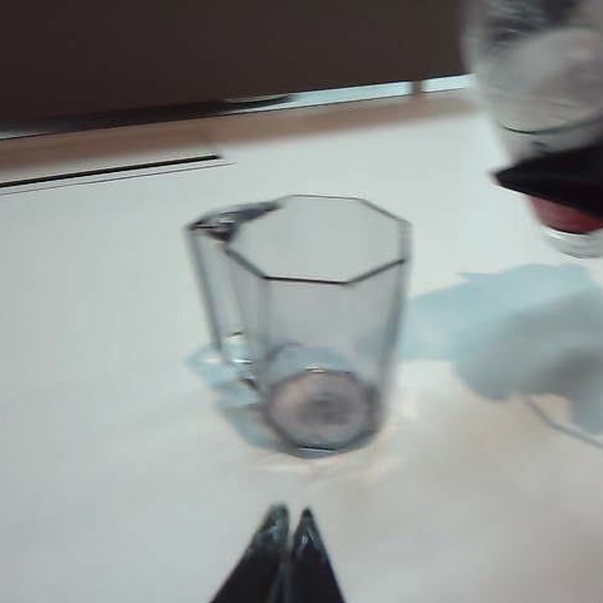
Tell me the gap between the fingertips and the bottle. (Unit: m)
About 0.211m.
